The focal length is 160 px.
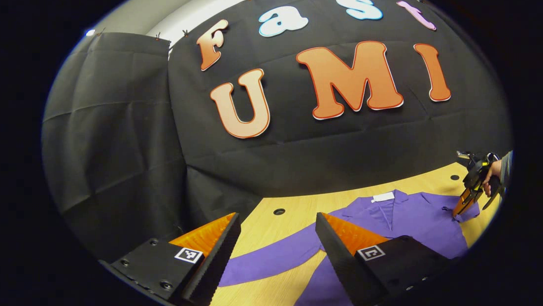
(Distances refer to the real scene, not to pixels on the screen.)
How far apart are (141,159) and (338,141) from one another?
922 millimetres

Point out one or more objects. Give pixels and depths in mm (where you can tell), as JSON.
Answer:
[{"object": "worktop", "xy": [266, 223], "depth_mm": 614}, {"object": "jacket", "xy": [405, 217]}]

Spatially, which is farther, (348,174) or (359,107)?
(348,174)

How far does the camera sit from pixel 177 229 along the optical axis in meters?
0.686

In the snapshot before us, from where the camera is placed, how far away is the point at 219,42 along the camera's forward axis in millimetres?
621

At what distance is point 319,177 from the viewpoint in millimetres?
709

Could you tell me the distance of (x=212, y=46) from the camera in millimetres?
641

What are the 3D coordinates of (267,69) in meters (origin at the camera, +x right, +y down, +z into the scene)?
(-0.020, -0.392, 0.573)

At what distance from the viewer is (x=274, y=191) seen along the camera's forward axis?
0.824 meters

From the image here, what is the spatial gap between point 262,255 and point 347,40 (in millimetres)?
924

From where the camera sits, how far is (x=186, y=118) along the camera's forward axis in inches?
30.75

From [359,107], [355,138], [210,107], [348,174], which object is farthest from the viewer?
[210,107]

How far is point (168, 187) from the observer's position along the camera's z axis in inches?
28.08

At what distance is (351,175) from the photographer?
65.5 centimetres

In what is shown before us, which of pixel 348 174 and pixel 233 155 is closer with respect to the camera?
pixel 348 174

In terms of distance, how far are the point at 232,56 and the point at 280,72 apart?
0.288 m

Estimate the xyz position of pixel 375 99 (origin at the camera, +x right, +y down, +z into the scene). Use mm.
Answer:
(392, -225, 467)

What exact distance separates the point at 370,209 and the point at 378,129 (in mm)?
366
